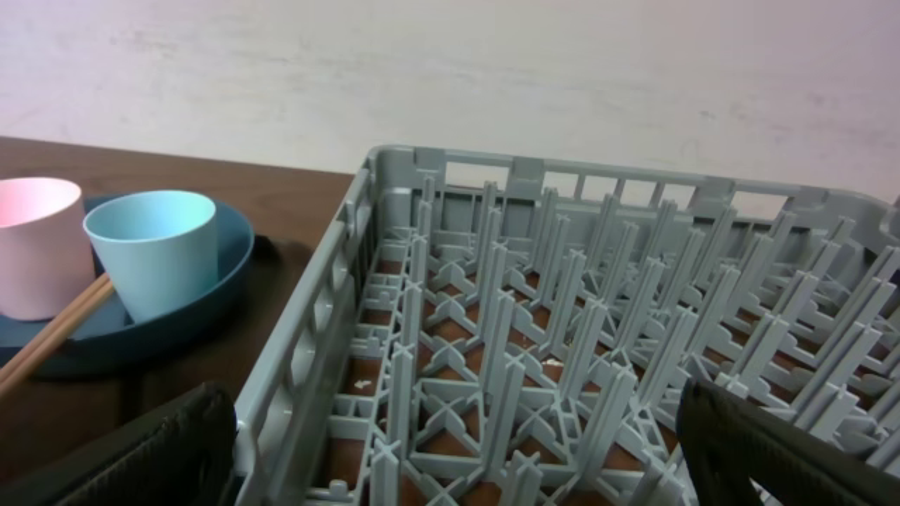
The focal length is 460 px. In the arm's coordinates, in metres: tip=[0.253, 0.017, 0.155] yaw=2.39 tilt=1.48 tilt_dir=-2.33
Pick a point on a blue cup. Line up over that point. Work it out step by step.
Blue cup: pixel (173, 245)
Spot straight below the gripper: below the image
Gap right in the image ≈ -0.166 m
Gap up in the image ≈ 0.179 m
Image right, in the arm's axes = (cos(yaw), sin(yaw)) = (cos(2.39), sin(2.39)) = (-0.731, 0.683)
Image up, in the arm's axes = (-sin(yaw), cos(yaw)) = (-0.683, -0.731)
Move = gap right × image right + gap up × image up = -0.166 × (-0.731, 0.683) + 0.179 × (-0.683, -0.731) = (-0.001, -0.244) m
Goal = tip + move = (0.253, 0.017) + (-0.001, -0.244) = (0.252, -0.227) m
Distance to move = √((-0.001)² + (-0.244)²) = 0.244 m
Lined up to begin with (within 0.02 m)? 0.244 ≥ 0.02, so no
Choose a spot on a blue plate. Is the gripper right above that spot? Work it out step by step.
Blue plate: pixel (110, 343)
Spot straight below the gripper: below the image
Gap right in the image ≈ -0.191 m
Gap up in the image ≈ 0.137 m
Image right, in the arm's axes = (cos(yaw), sin(yaw)) = (cos(2.39), sin(2.39)) = (-0.731, 0.683)
Image up, in the arm's axes = (-sin(yaw), cos(yaw)) = (-0.683, -0.731)
Move = gap right × image right + gap up × image up = -0.191 × (-0.731, 0.683) + 0.137 × (-0.683, -0.731) = (0.046, -0.231) m
Goal = tip + move = (0.253, 0.017) + (0.046, -0.231) = (0.299, -0.214) m
Distance to move = √(0.046² + (-0.231)²) = 0.236 m
Lined up (within 0.02 m)? 0.236 ≥ 0.02, so no
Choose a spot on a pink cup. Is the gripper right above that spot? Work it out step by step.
Pink cup: pixel (45, 243)
Spot straight below the gripper: below the image
Gap right in the image ≈ -0.253 m
Gap up in the image ≈ 0.186 m
Image right, in the arm's axes = (cos(yaw), sin(yaw)) = (cos(2.39), sin(2.39)) = (-0.731, 0.683)
Image up, in the arm's axes = (-sin(yaw), cos(yaw)) = (-0.683, -0.731)
Move = gap right × image right + gap up × image up = -0.253 × (-0.731, 0.683) + 0.186 × (-0.683, -0.731) = (0.058, -0.309) m
Goal = tip + move = (0.253, 0.017) + (0.058, -0.309) = (0.311, -0.292) m
Distance to move = √(0.058² + (-0.309)²) = 0.314 m
Lined up (within 0.02 m)? 0.314 ≥ 0.02, so no
